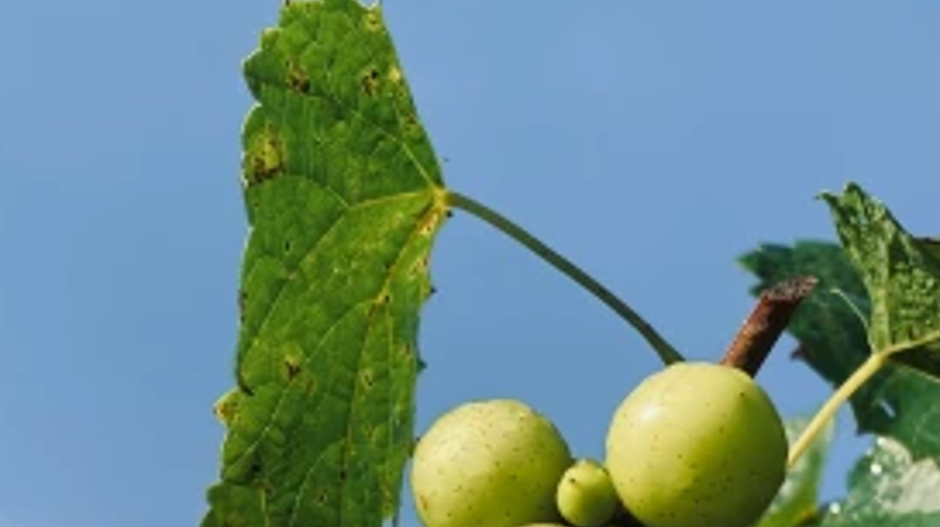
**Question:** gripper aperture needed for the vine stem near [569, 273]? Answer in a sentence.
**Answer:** The width across the vine stem near [569, 273] works out to 2 millimeters.

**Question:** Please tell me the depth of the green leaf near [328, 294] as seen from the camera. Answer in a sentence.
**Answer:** The green leaf near [328, 294] is at a depth of 379 millimeters.

